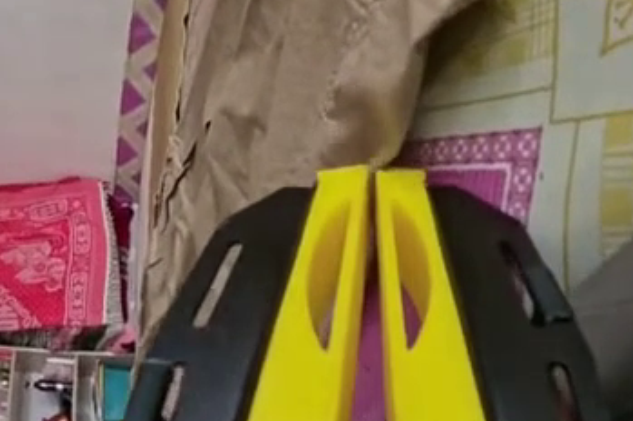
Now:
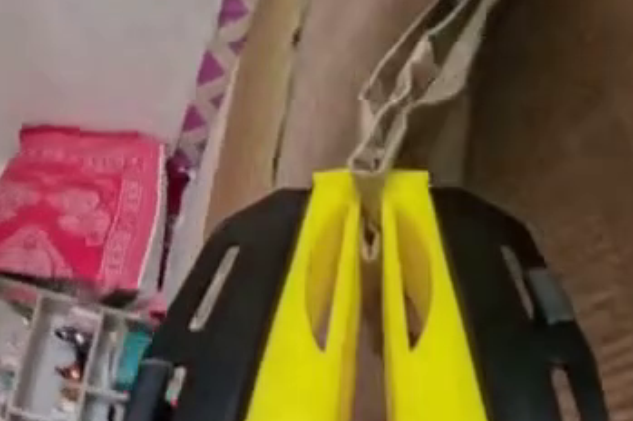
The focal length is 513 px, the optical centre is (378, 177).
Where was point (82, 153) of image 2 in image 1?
[26, 206]
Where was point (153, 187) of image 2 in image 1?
[99, 226]
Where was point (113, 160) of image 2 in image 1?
[57, 207]
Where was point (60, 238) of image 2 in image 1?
[21, 291]
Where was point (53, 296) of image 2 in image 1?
[25, 351]
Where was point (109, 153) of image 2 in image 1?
[52, 201]
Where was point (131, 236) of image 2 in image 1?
[88, 276]
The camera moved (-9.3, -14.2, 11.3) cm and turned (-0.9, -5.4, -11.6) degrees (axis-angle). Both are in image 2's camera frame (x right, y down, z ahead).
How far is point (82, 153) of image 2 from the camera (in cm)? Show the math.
Same point in image 1: (26, 206)
Lens distortion: too large to triangulate
Depth by eye ≈ 304.3 cm
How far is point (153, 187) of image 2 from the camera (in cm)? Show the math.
Same point in image 1: (99, 226)
Lens distortion: too large to triangulate
Depth by eye ≈ 305.0 cm
